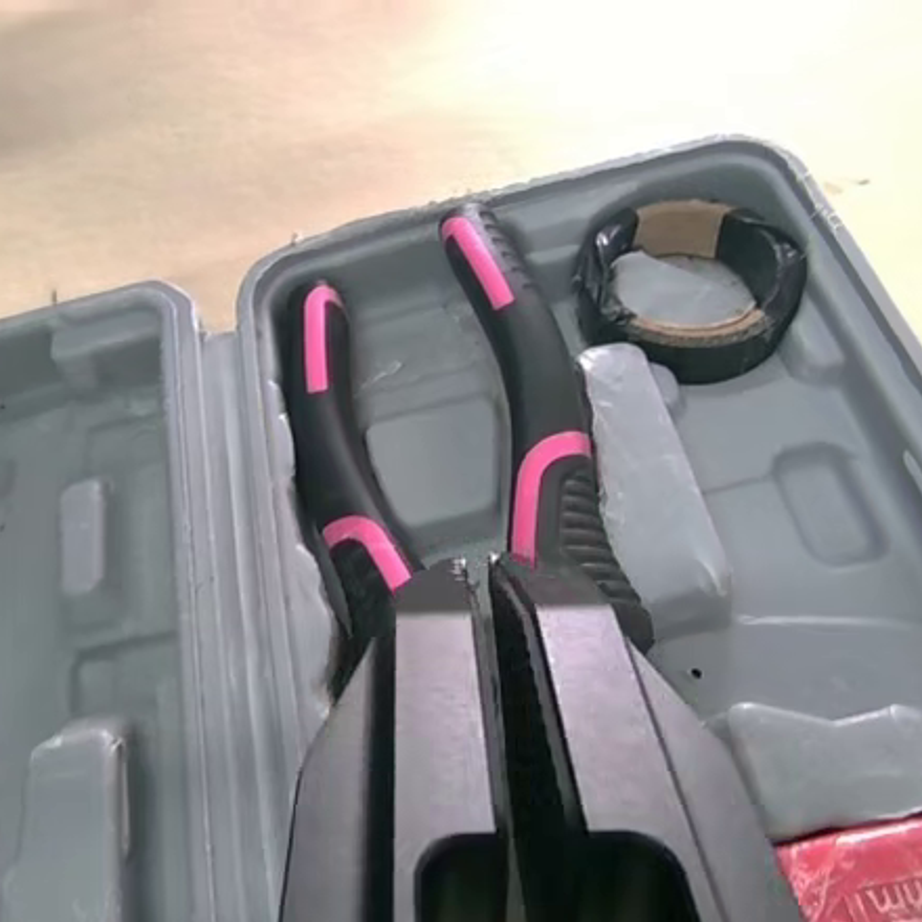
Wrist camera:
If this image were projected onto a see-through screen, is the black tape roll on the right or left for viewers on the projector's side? Right
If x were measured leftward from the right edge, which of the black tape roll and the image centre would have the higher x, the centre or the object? The centre
